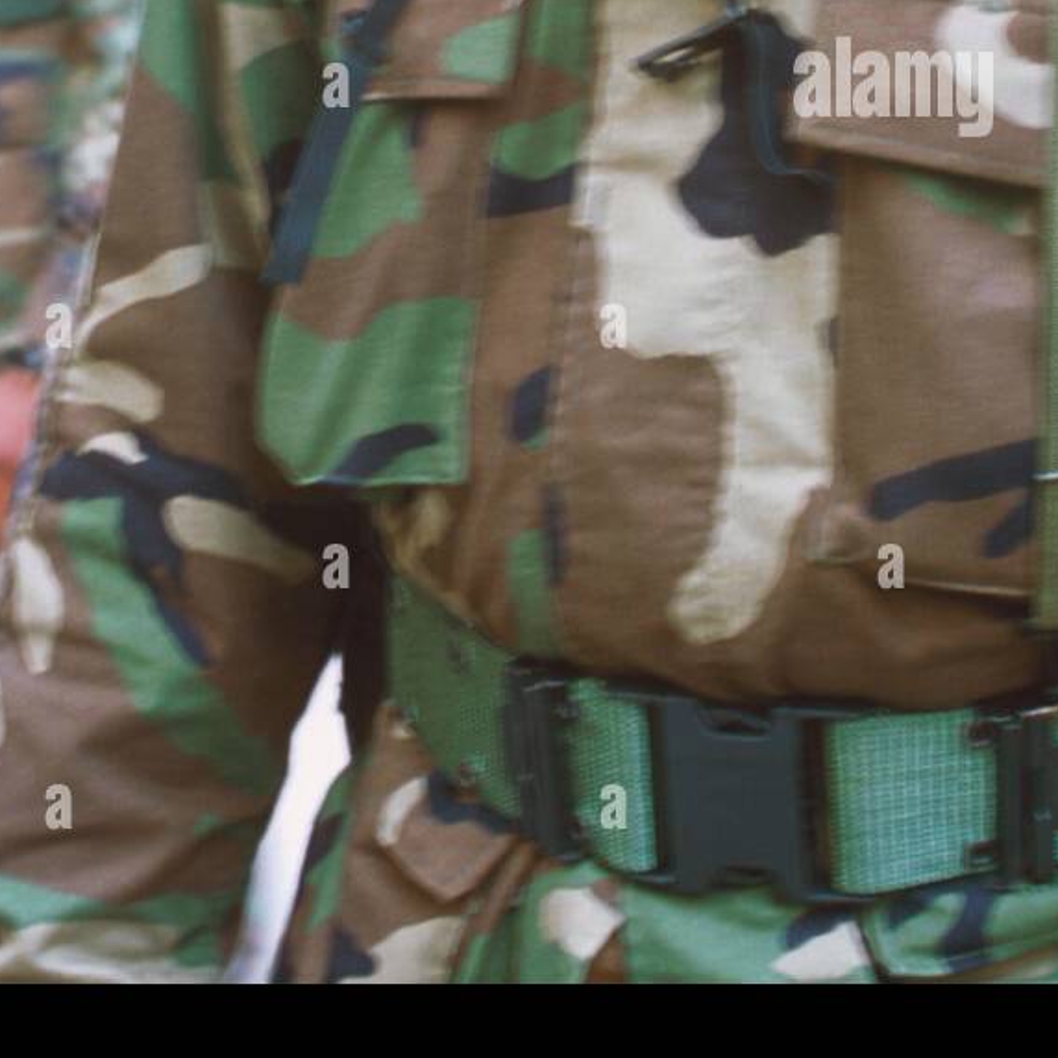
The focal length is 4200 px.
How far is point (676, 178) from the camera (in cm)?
136.7
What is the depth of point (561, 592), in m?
1.36
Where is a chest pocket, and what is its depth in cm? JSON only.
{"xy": [979, 243], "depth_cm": 132.8}
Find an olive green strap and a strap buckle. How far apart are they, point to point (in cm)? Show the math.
Olive green strap: pixel (870, 755), depth ≈ 135.3 cm
Strap buckle: pixel (735, 798), depth ≈ 136.1 cm
Gap in the image plane ≈ 4.6 cm
Depth gap = 136.1 − 135.3 = 0.8 cm
Straight-line distance = √(gap in the image plane² + depth gap²) = √(4.6² + 0.8²) = 4.7 cm
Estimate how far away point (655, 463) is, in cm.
134.6
